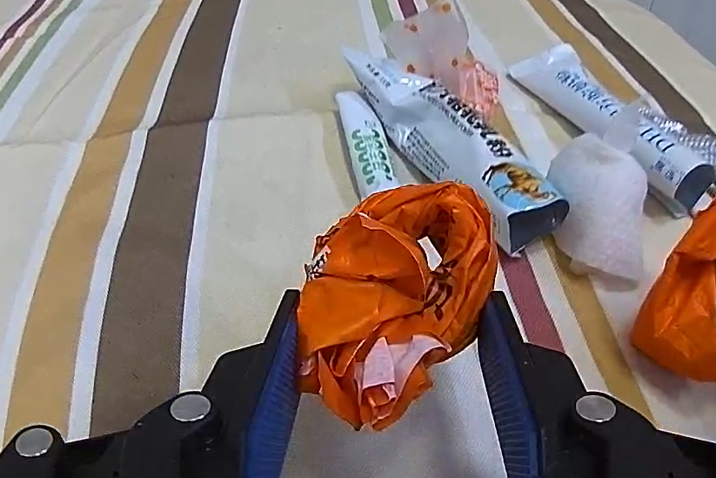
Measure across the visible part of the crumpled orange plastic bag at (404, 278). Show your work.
Actual size ≈ 5.7 cm
Edges: (301, 393), (480, 196)
Apparent size = sqrt((480 - 301)^2 + (393 - 196)^2) = 266 px
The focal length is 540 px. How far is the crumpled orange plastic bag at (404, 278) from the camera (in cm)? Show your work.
Distance from the camera = focal length * actual size / apparent size = 540 * 5.7 / 266 = 11.6 cm
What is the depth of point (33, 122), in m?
0.242
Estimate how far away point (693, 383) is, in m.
0.161
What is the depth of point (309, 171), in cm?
23.1
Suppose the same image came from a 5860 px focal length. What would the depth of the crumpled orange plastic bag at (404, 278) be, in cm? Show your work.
Distance from the camera = focal length * actual size / apparent size = 5860 * 5.7 / 266 = 125.6 cm
